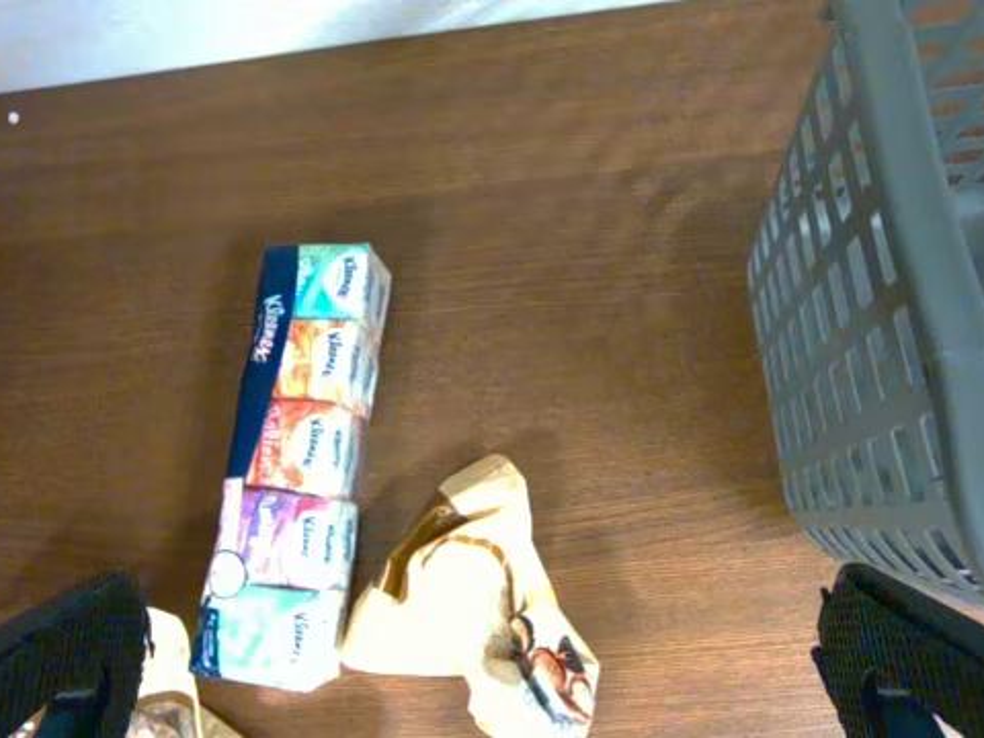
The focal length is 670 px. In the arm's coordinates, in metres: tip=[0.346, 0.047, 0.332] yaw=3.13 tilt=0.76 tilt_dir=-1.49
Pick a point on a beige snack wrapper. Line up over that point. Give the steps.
Beige snack wrapper: at (468, 603)
Where the gripper would land: (547, 581)
Offset right in the image ≈ -0.046 m
Offset up in the image ≈ -0.013 m
Image right, in the arm's axes = (cos(yaw), sin(yaw)) = (cos(3.13), sin(3.13)) = (-1.000, 0.012)
Image up, in the arm's axes = (-sin(yaw), cos(yaw)) = (-0.012, -1.000)
Move = offset right × image right + offset up × image up = -0.046 × (-1.000, 0.012) + (-0.013) × (-0.012, -1.000) = (0.046, 0.012) m
New position = tip + move = (0.346, 0.047) + (0.046, 0.012) = (0.392, 0.059) m
Distance to move = √(0.046² + 0.012²) = 0.048 m
Already lined up (within 0.02 m)? 0.048 ≥ 0.02, so no
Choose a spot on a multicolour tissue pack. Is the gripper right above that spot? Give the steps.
Multicolour tissue pack: at (300, 462)
Where the gripper would land: (547, 581)
Offset right in the image ≈ -0.143 m
Offset up in the image ≈ 0.066 m
Image right, in the arm's axes = (cos(yaw), sin(yaw)) = (cos(3.13), sin(3.13)) = (-1.000, 0.012)
Image up, in the arm's axes = (-sin(yaw), cos(yaw)) = (-0.012, -1.000)
Move = offset right × image right + offset up × image up = -0.143 × (-1.000, 0.012) + 0.066 × (-0.012, -1.000) = (0.142, -0.068) m
New position = tip + move = (0.346, 0.047) + (0.142, -0.068) = (0.488, -0.021) m
Distance to move = √(0.142² + (-0.068)²) = 0.157 m
Lined up (within 0.02 m)? 0.157 ≥ 0.02, so no
